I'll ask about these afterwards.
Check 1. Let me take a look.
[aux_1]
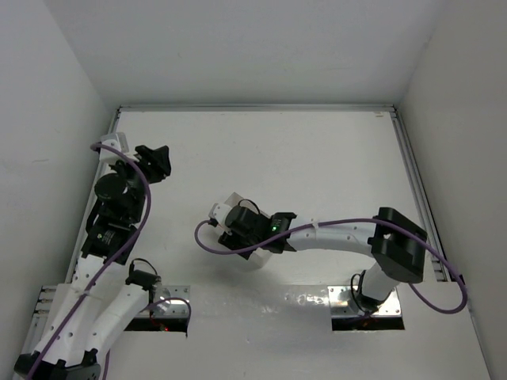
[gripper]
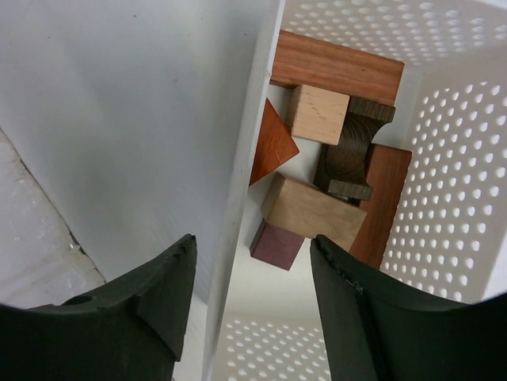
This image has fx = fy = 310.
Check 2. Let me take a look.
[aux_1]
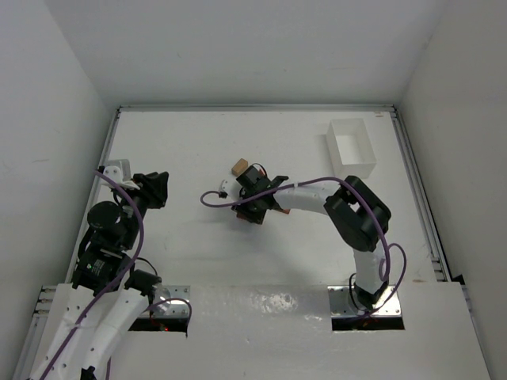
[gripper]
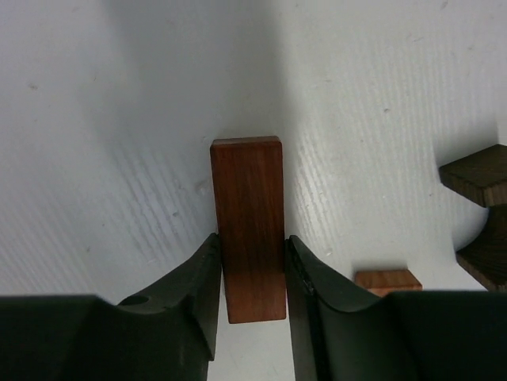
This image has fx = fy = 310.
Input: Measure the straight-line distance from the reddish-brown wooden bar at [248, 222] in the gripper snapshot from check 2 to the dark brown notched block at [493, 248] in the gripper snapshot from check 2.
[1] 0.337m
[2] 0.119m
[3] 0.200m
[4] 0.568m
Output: [2]
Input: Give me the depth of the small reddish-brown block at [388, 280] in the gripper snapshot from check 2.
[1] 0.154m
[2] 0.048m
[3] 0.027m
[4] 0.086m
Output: [1]
